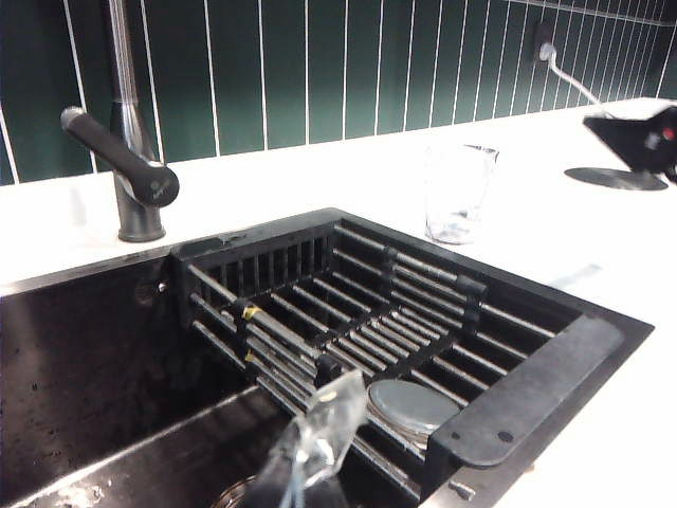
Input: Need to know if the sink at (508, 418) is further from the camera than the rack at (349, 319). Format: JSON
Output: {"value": false}
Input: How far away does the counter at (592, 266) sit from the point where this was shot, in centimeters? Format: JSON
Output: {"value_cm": 50.7}
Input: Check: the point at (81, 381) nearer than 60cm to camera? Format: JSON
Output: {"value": true}
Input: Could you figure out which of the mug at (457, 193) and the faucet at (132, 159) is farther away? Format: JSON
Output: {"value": "mug"}
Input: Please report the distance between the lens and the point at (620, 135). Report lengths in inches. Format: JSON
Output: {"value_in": 16.9}
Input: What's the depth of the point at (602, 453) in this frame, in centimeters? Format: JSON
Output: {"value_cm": 27.0}
